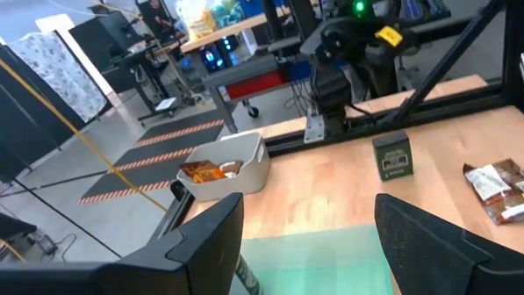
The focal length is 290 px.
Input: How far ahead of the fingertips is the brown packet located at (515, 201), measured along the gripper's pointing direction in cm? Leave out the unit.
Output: 25.3
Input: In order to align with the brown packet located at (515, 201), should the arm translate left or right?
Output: right
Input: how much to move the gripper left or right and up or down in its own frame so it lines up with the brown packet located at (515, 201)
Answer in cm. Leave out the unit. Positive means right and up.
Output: (31.3, -13.1)
